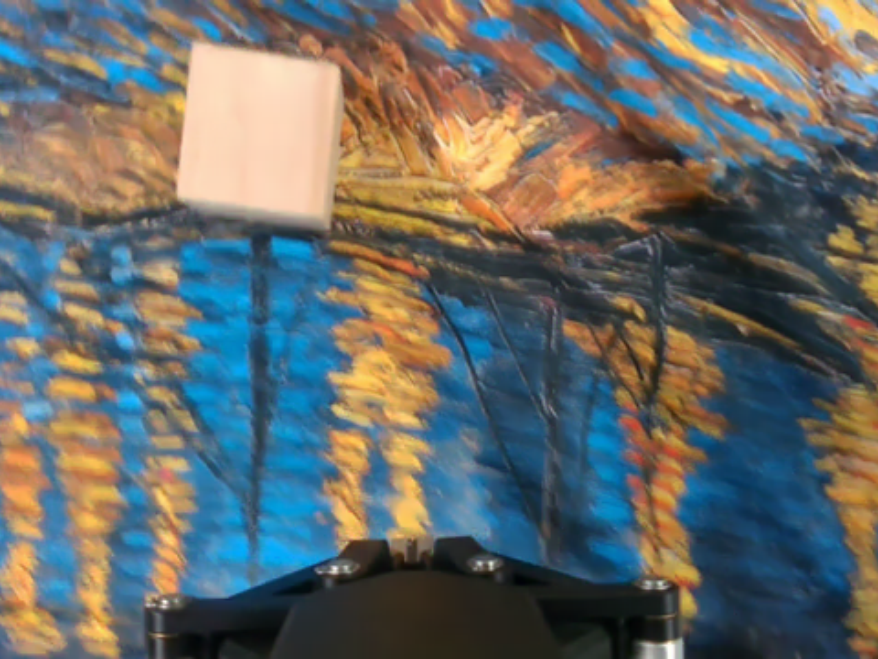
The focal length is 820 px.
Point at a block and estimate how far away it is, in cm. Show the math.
Pixel: (262, 108)
Edge pixels: (250, 220), (271, 53)
Apparent size = √((271 − 250)² + (220 − 53)²) = 168 px
Physical size ≈ 6.7 cm
Distance from the camera = focal length × physical size / apparent size = 820 × 6.7 / 168 = 32.7 cm
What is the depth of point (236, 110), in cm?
33.1
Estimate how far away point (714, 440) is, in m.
0.411
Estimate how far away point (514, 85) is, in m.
0.398
